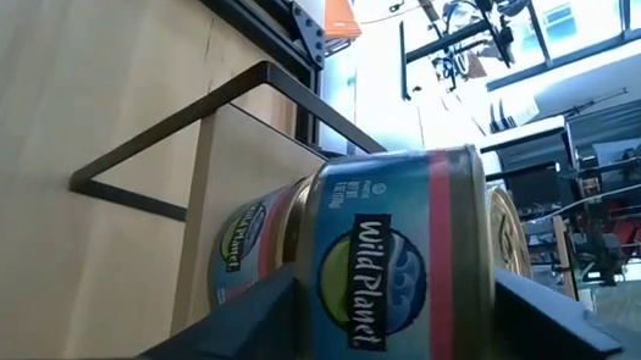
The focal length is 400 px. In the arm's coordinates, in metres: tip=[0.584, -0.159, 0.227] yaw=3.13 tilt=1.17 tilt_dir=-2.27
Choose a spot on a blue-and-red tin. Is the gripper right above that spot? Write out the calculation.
Blue-and-red tin: at (403, 282)
Spot straight below the gripper: (44, 331)
Offset right in the image ≈ -0.019 m, after correcting for the viewing angle (in raw pixels, the point is right of the landing spot)
Offset up in the image ≈ -0.007 m, after correcting for the viewing angle (in raw pixels, the point is above the landing spot)
Image right, in the arm's axes = (cos(yaw), sin(yaw)) = (cos(3.13), sin(3.13)) = (-1.000, 0.012)
Image up, in the arm's axes = (-sin(yaw), cos(yaw)) = (-0.012, -1.000)
Move = offset right * image right + offset up * image up = -0.019 * (-1.000, 0.012) + (-0.007) * (-0.012, -1.000) = (0.019, 0.007) m
Target = tip + move = (0.584, -0.159) + (0.019, 0.007) = (0.603, -0.152) m
Distance to move = sqrt(0.019^2 + 0.007^2) = 0.02025 m
Lined up (within 0.02 m)? 0.02025 >= 0.02, so no
